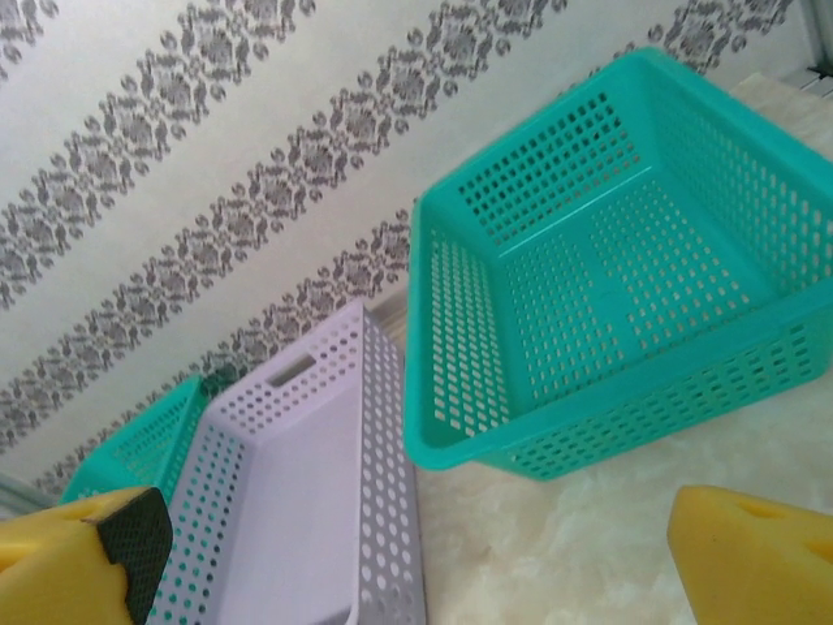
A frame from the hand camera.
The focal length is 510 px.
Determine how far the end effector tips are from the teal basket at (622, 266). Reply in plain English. Straight-line range from the fingertips to the teal basket at (622, 266): 15.6 inches.
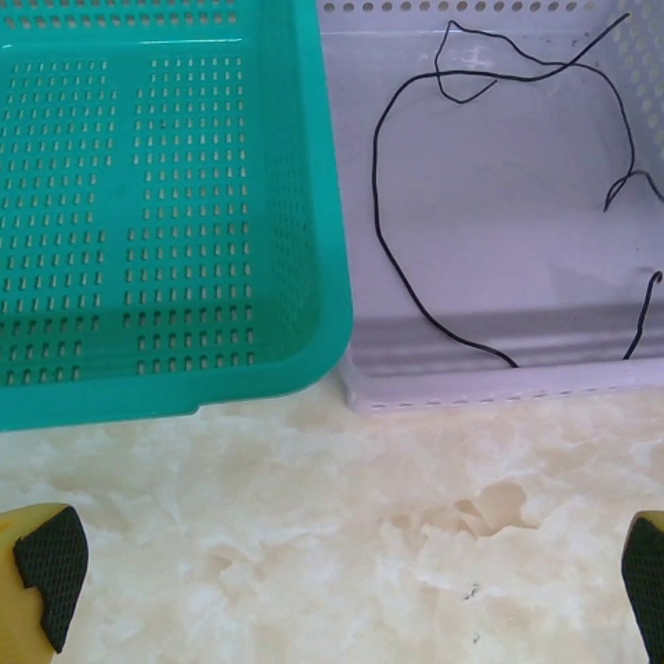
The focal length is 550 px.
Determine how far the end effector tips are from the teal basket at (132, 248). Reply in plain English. Straight-line range from the fingertips to the teal basket at (132, 248): 11.7 inches.
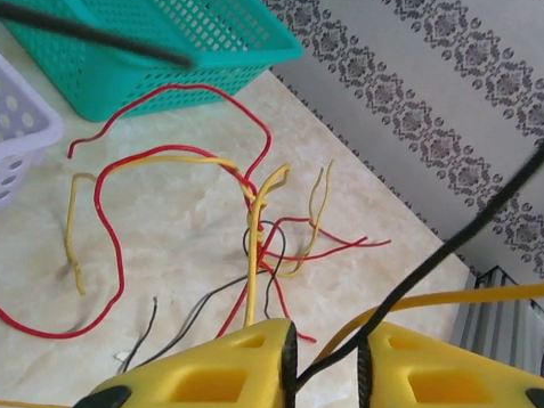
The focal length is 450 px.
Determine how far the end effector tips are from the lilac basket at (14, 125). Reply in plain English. Straight-line range from the fingertips to the lilac basket at (14, 125): 10.4 inches.
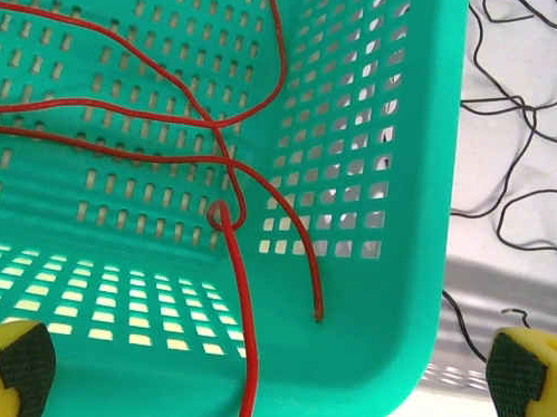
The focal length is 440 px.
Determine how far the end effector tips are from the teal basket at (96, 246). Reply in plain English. Straight-line range from the fingertips to the teal basket at (96, 246): 5.2 inches.
